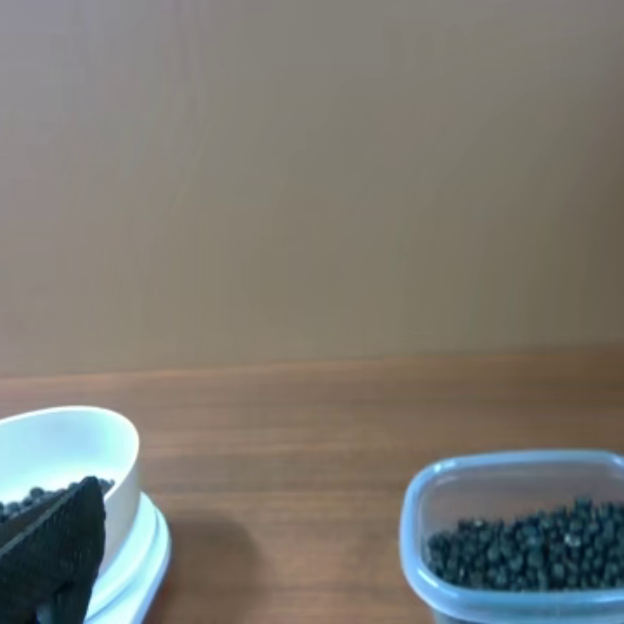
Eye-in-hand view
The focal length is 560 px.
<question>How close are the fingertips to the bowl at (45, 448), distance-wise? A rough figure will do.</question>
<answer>0.42 m</answer>
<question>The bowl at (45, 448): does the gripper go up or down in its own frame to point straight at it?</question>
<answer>down</answer>
